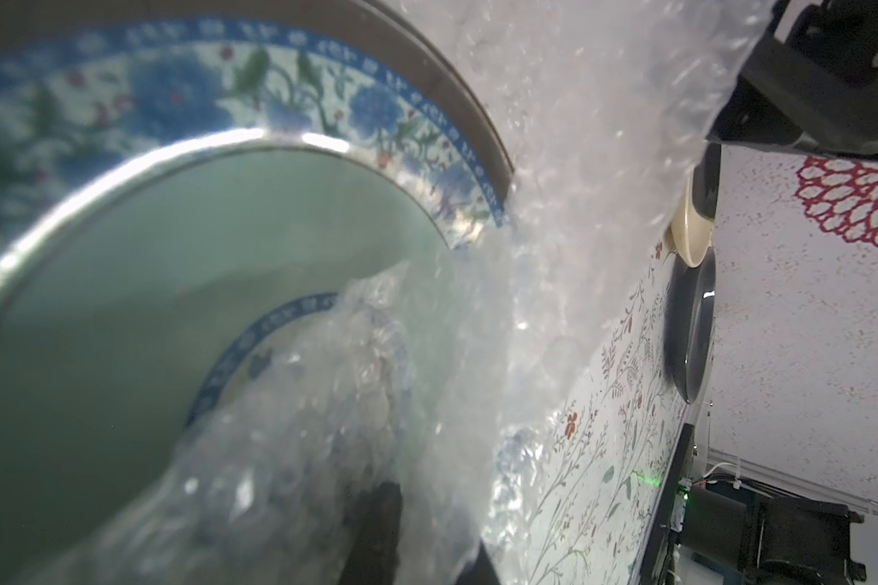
> How far should the hand move laterally to line up with the dinner plate at 196,138, in inches?
Left 1.5 inches.
